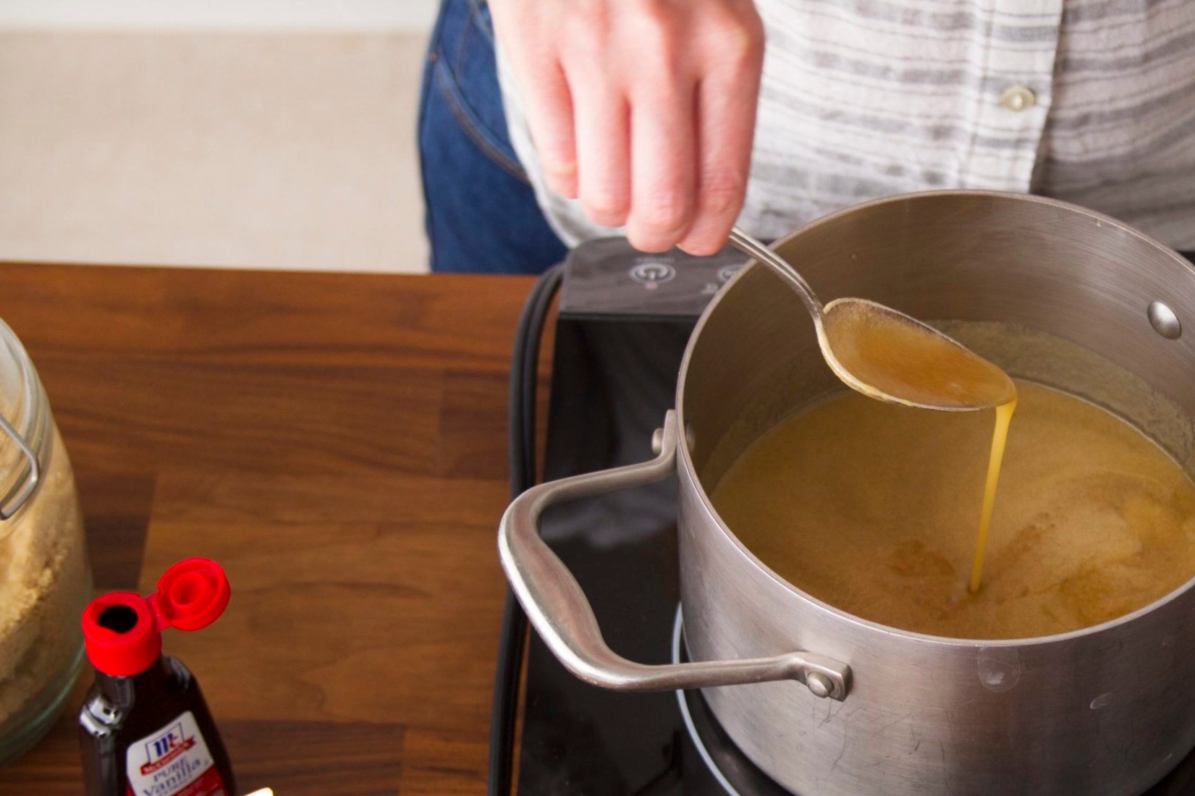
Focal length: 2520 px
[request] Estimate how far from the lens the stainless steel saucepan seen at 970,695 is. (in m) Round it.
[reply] Approx. 0.72 meters
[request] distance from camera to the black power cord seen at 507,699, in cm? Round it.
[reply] Approx. 84 centimeters
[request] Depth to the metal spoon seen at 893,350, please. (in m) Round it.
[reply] Approx. 0.84 meters
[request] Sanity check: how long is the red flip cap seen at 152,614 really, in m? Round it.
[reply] Approx. 0.05 meters
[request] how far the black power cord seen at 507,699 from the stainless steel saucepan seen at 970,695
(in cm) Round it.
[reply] Approx. 19 centimeters
